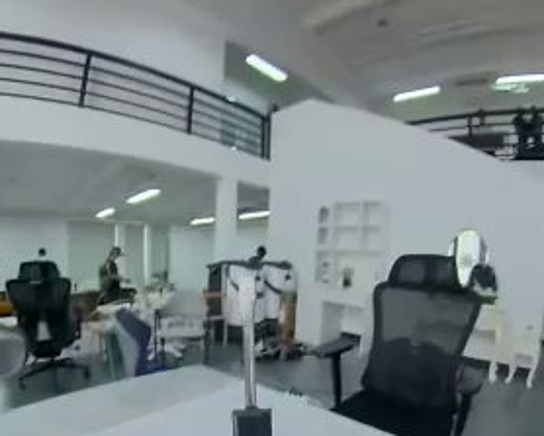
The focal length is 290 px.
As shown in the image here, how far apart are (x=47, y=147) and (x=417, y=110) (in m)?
7.640

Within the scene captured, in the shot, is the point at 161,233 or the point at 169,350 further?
the point at 161,233

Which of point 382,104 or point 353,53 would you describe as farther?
point 382,104

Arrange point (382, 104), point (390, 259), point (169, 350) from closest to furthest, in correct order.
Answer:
1. point (169, 350)
2. point (390, 259)
3. point (382, 104)

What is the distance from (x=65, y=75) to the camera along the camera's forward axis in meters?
2.878

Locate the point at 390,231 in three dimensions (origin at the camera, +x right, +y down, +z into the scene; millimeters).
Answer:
(1406, 121, 3461)

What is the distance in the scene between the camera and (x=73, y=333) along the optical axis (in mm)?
1941

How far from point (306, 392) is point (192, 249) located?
6.292 m

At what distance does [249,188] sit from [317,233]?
1638 mm

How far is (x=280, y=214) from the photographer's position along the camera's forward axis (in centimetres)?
462.5

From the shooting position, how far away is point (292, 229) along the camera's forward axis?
14.479 ft

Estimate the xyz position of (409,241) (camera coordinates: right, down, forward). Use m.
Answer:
(1.590, 0.215, 3.297)

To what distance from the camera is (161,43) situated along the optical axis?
159.11 inches

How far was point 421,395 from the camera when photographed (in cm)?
107.8

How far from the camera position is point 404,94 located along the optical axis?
277.75 inches

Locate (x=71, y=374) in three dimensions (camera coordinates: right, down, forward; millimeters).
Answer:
(-1795, 1273, 2030)

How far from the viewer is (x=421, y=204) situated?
3299mm

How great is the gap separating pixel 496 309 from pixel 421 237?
112.2 cm

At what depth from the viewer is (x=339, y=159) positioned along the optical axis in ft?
13.402

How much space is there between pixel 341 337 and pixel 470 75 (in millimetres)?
6375

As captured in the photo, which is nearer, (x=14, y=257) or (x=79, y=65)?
(x=79, y=65)

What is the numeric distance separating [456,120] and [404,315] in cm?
485.3

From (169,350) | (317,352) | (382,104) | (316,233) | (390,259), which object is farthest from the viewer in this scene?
(382,104)
